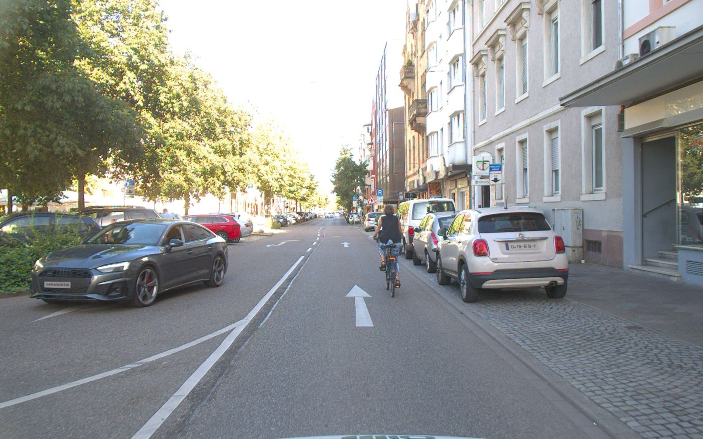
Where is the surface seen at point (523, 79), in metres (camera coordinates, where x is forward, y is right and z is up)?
(21.59, 6.06, 4.77)

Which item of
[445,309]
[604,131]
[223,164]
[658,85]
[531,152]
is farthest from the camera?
[223,164]

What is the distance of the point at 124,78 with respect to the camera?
20.9 meters

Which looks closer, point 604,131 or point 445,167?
point 604,131

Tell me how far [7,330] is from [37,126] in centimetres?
852

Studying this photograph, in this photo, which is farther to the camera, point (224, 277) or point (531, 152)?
point (531, 152)

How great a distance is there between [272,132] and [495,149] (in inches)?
1632

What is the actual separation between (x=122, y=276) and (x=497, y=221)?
20.3 feet

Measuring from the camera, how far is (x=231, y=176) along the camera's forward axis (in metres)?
37.8

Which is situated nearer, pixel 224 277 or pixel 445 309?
pixel 445 309

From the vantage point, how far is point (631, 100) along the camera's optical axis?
13.2m

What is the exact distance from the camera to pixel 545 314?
859 centimetres

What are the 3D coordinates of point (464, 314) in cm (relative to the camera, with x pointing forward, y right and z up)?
(916, 166, -146)

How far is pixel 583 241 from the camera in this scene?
625 inches

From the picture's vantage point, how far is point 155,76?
2288cm

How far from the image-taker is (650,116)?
12.1 meters

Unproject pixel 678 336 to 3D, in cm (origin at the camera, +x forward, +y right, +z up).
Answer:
(694, 378, -135)

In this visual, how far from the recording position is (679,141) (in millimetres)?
13151

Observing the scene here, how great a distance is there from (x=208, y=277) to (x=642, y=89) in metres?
9.50

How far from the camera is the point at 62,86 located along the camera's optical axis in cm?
1406

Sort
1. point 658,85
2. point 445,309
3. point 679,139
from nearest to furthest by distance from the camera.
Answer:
point 445,309
point 658,85
point 679,139

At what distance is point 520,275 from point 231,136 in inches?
1228

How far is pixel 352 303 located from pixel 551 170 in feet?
36.0
